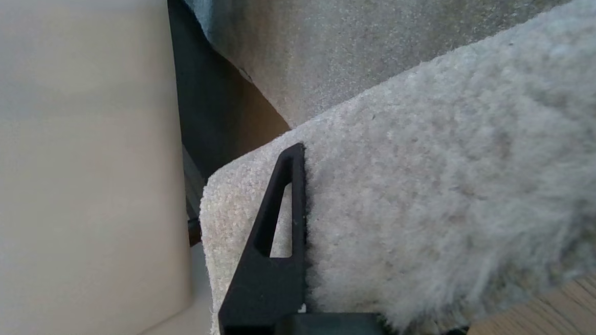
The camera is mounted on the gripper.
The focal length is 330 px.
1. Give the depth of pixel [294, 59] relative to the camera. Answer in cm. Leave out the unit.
33.7
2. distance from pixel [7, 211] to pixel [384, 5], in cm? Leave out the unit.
32.3
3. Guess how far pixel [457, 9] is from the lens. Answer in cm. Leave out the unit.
19.9
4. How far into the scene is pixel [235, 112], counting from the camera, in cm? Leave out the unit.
51.6
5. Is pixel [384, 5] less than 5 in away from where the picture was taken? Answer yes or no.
no
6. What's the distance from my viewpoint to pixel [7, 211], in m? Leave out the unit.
0.252
